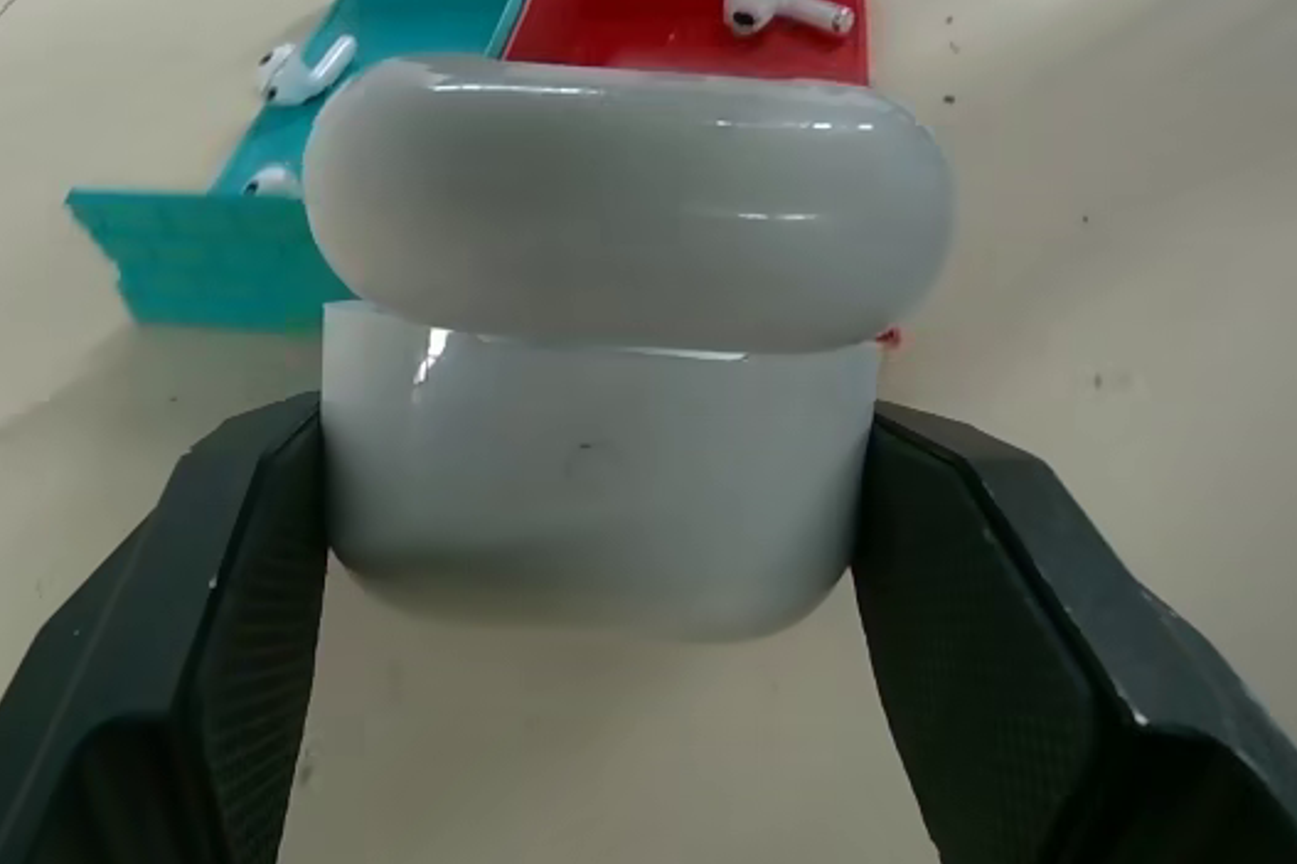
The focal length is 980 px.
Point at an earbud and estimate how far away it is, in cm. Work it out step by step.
Pixel: (289, 80)
Edge pixels: (257, 78), (344, 67)
Span in pixels = √((344 - 257)² + (78 - 67)²) = 88 px
Real span ≈ 3.3 cm
Distance = focal length × real span / span in pixels = 980 × 3.3 / 88 = 36.8 cm
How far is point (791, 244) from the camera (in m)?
0.075
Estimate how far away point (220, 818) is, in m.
0.063
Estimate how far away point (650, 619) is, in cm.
8.4
